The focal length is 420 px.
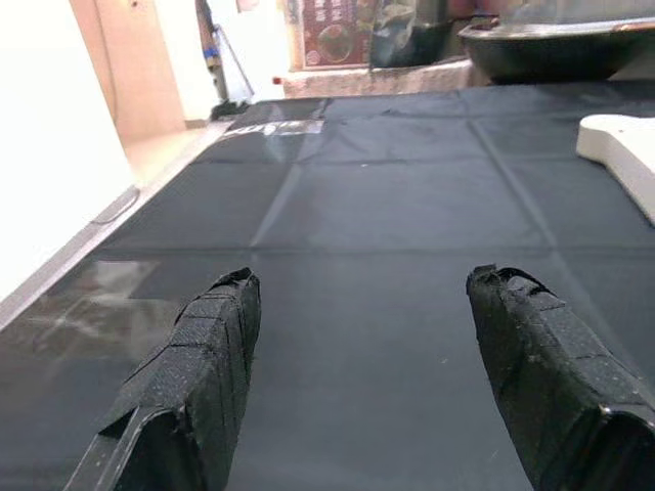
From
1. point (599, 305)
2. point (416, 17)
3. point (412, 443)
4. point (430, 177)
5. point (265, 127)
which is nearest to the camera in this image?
point (412, 443)

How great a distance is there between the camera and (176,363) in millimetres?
66

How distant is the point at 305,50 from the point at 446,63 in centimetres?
38.5

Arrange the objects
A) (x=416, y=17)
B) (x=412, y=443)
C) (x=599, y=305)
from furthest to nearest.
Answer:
(x=416, y=17)
(x=599, y=305)
(x=412, y=443)

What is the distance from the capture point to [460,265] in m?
0.30

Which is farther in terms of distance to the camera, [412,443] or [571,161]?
[571,161]

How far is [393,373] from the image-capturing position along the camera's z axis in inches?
8.58

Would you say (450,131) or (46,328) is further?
(450,131)

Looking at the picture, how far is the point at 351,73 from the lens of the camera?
1131 millimetres

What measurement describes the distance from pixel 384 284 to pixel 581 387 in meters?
0.22

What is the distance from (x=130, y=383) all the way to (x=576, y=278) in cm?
29.0

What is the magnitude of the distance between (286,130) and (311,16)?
657mm

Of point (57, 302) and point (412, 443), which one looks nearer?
point (412, 443)

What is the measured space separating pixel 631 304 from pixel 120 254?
36.4 cm

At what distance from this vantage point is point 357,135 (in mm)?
567

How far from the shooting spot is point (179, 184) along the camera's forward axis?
457 millimetres

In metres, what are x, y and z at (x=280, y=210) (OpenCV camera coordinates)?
(-0.046, -0.025, 0.389)

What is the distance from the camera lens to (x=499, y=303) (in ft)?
0.28

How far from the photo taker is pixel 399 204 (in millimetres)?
386

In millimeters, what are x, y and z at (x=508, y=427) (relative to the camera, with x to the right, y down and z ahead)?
(34, 37, 81)

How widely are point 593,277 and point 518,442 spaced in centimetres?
24.4

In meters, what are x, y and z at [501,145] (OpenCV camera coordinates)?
(0.207, -0.110, 0.507)

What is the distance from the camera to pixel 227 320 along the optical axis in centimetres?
7.9
